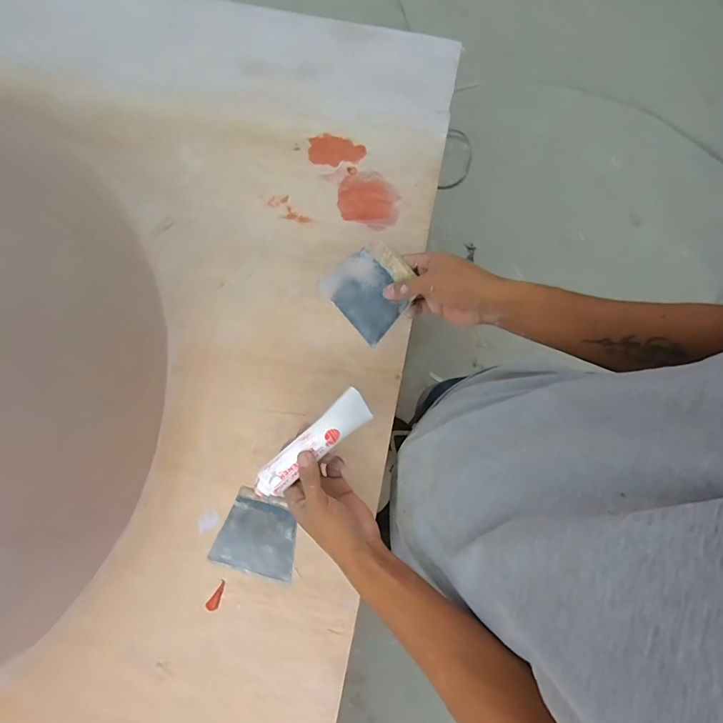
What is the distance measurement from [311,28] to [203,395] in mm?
616

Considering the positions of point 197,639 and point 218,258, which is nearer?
point 197,639

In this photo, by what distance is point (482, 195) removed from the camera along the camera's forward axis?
1.55 meters

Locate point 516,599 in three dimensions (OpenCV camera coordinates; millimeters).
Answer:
(107, 165, 283)

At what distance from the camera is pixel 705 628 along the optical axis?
6.53 inches

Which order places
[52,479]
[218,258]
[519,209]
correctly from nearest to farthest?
1. [52,479]
2. [218,258]
3. [519,209]

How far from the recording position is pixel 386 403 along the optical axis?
0.57m

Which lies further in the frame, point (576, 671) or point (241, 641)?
point (241, 641)

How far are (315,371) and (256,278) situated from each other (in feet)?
0.54

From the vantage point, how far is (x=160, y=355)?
0.61 meters

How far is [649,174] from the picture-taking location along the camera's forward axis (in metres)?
1.47

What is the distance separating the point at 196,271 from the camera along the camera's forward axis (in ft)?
1.99

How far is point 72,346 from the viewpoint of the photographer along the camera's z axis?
1.805ft

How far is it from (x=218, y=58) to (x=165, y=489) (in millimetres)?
694

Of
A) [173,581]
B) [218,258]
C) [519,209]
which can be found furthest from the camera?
[519,209]

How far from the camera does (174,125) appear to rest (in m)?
0.64

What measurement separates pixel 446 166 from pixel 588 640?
1602mm

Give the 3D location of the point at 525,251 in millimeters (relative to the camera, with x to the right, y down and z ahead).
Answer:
(639, -427, 1589)

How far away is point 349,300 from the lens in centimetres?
50.2

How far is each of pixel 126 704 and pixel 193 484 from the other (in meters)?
0.27

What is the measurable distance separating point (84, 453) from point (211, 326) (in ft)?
0.74

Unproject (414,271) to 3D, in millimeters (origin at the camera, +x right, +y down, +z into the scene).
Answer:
(66, -111, 505)

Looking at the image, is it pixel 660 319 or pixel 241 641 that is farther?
pixel 241 641
